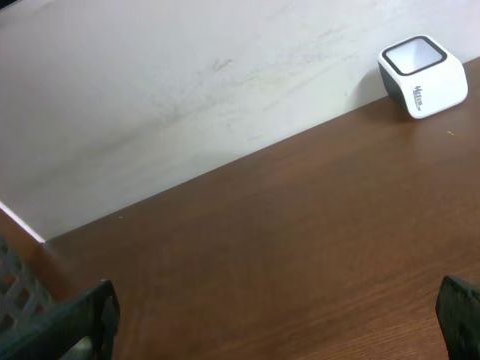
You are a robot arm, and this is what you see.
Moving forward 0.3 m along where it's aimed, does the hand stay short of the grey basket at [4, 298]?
no

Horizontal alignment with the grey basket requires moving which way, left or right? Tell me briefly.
From what I can see, left.

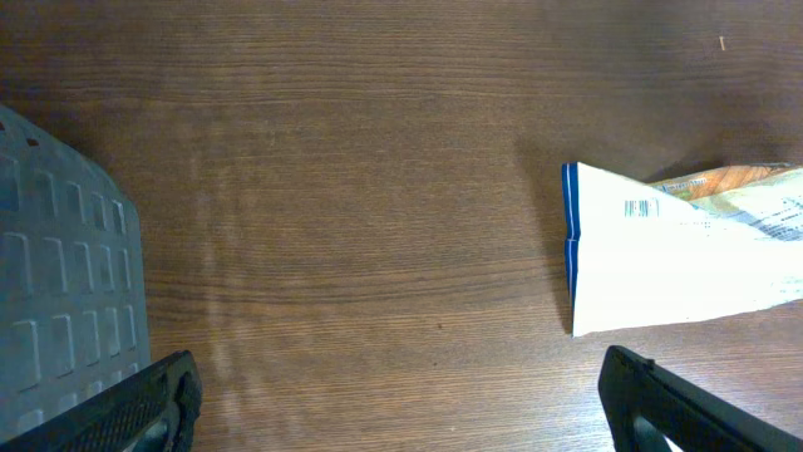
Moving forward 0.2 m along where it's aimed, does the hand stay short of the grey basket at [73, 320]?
no

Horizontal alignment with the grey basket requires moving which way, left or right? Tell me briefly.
From what I can see, left.

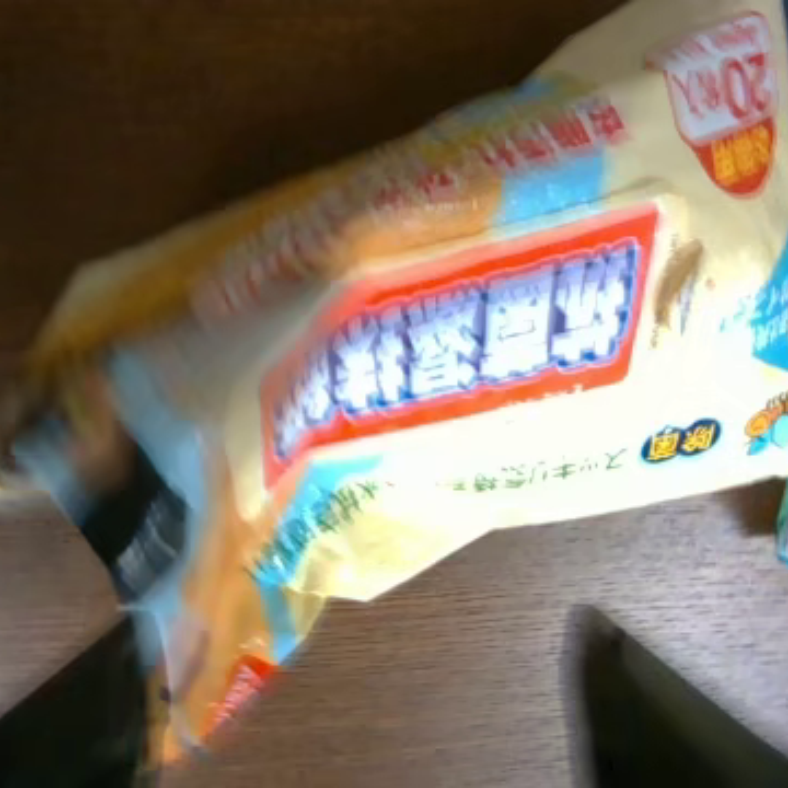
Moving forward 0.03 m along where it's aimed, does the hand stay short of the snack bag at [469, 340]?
yes

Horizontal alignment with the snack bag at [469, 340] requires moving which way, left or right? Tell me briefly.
From what I can see, right.

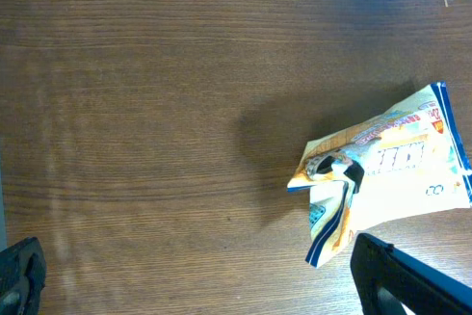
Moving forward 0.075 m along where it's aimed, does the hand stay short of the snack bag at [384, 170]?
yes

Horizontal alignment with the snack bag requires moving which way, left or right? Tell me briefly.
From what I can see, right.

